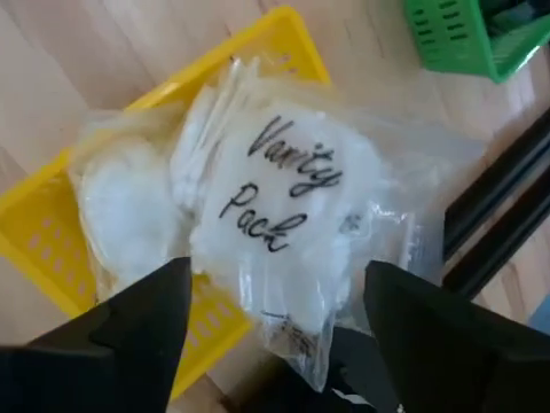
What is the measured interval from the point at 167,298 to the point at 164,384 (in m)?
0.02

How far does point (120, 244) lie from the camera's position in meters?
0.14

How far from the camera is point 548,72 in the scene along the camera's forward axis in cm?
36.6

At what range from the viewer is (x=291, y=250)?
0.13 metres

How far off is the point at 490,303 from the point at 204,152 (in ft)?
1.15

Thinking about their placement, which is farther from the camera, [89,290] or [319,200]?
[89,290]

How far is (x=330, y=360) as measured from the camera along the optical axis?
25.9 cm

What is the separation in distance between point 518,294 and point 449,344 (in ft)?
1.32

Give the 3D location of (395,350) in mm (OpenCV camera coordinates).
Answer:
(28, 34, 89)

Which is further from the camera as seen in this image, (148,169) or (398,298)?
(148,169)

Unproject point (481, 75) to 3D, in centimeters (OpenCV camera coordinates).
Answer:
(13.1, -8.3, 24.7)

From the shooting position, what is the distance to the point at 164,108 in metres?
0.15

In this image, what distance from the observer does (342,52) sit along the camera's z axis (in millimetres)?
249

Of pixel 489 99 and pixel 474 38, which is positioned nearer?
pixel 474 38

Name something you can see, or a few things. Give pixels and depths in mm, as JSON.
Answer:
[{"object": "yellow tray", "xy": [31, 224], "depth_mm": 132}, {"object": "white sachet", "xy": [283, 201], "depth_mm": 128}]

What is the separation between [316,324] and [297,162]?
0.06m

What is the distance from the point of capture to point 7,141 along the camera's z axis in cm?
16.4

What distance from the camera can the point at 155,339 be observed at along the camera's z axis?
0.07 m
